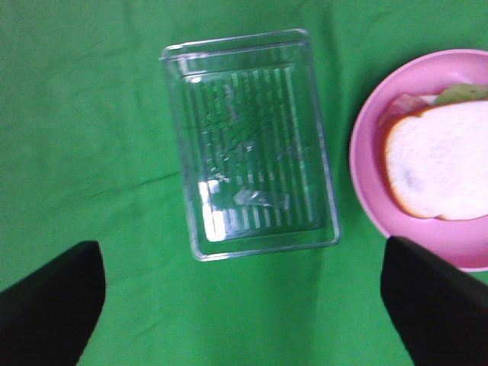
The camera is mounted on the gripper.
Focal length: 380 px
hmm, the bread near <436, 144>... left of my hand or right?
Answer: Right.
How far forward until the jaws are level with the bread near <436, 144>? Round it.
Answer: Roughly 23 cm.
